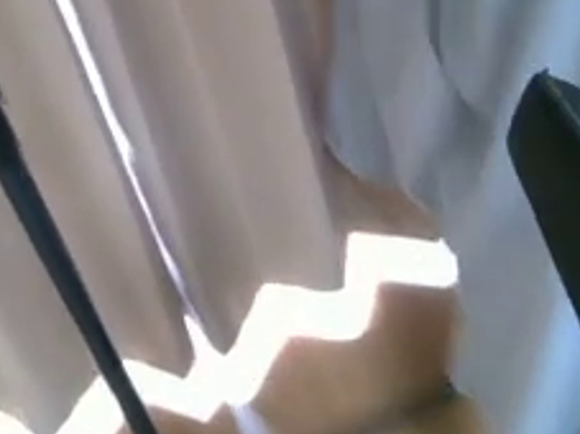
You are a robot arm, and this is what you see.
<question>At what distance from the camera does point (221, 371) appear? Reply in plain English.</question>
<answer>Roughly 115.5 cm.</answer>
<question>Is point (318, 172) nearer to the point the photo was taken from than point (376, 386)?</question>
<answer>Yes</answer>
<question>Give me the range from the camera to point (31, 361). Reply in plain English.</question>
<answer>Approximately 100.7 cm.</answer>
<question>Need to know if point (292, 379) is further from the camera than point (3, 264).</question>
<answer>Yes</answer>
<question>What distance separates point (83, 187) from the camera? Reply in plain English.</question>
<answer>Close to 85.2 cm.</answer>
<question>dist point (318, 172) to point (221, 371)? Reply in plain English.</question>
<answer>Just about 33.3 cm.</answer>
